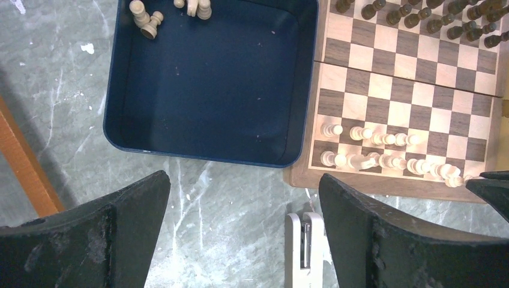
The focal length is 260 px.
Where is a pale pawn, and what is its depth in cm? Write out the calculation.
Location: (361, 133)
Opposite edges: (350, 133), (372, 133)
Size in the image = 372 - 350 = 22 px
Real size ≈ 2.6 cm
Depth = focal length × real size / size in the image = 260 × 2.6 / 22 = 30.7 cm
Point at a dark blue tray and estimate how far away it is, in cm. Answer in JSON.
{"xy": [209, 84], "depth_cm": 29.3}
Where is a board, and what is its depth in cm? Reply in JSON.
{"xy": [375, 92], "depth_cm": 30.8}
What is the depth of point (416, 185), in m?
0.32
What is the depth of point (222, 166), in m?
0.30
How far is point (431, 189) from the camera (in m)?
0.33
